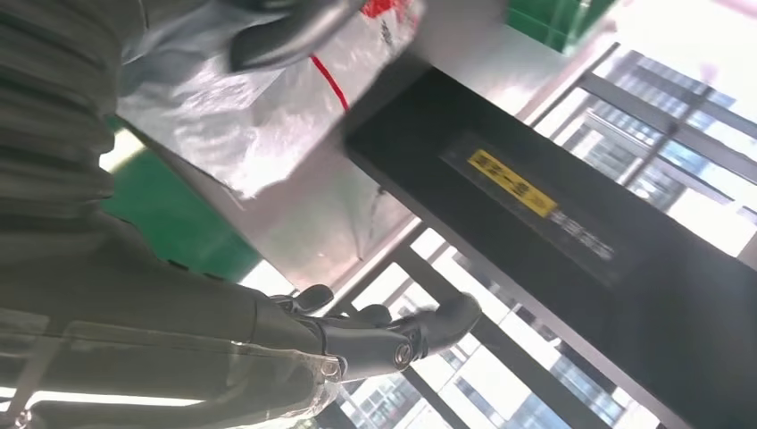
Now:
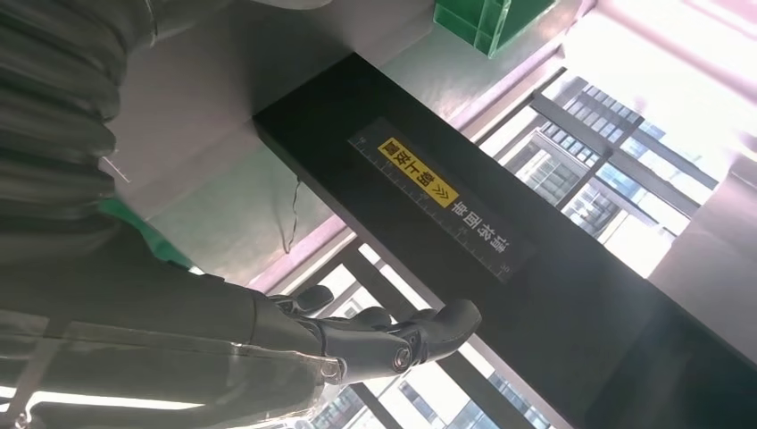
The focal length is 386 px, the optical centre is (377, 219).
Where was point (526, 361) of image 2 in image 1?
[646, 370]
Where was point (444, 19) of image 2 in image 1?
[515, 21]
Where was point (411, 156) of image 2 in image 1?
[504, 167]
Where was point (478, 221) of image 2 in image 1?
[578, 228]
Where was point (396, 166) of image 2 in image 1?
[489, 178]
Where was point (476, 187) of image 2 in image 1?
[573, 194]
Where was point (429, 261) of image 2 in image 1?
[534, 272]
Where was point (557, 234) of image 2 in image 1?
[666, 238]
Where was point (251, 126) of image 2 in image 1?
[341, 148]
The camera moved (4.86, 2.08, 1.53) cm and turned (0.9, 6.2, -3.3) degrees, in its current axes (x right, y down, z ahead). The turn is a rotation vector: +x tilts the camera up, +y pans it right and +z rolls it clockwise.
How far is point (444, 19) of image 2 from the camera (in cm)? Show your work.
In image 1: (515, 21)
Lens distortion: small
With the camera's turn undone = (515, 21) rotated by (-0.9, -6.2, 3.3) degrees = (479, 42)
Shift in x = 479 - 444 = 35 px
Pixels from centre = 479 - 377 = 102 px
Depth = (focal length · move right - pixels from centre · move ahead) / shift = (386 · 4.86 - 102 · 1.53) / 35 = (1875.96 - 156.06) / 35 = 1719.9 / 35 = 49.1 cm
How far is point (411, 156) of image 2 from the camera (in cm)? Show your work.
In image 1: (504, 167)
Lens distortion: small
With the camera's turn undone = (504, 167) rotated by (-0.9, -6.2, 3.3) degrees = (461, 181)
Shift in x = 461 - 411 = 50 px
Pixels from centre = 461 - 377 = 84 px
Depth = (focal length · move right - pixels from centre · move ahead) / shift = (386 · 4.86 - 84 · 1.53) / 50 = (1875.96 - 128.52) / 50 = 1747.44 / 50 = 34.9 cm
